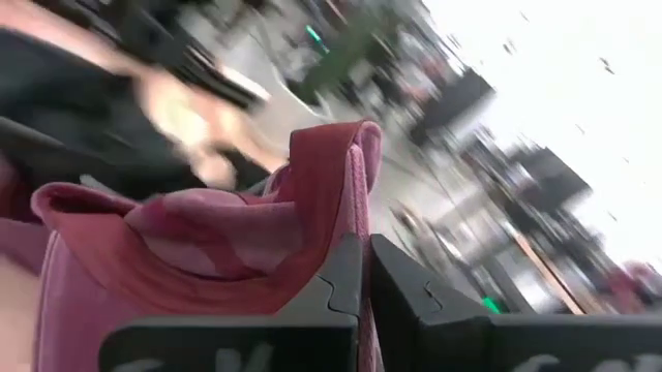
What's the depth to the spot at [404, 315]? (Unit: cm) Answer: 6.7 centimetres
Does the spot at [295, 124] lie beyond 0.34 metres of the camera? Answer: Yep
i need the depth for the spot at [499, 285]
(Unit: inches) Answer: 115.7 inches
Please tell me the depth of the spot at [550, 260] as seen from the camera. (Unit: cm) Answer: 295.9 centimetres
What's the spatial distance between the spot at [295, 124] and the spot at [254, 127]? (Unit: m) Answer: 0.099 metres
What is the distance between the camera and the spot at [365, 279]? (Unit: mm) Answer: 89 millimetres
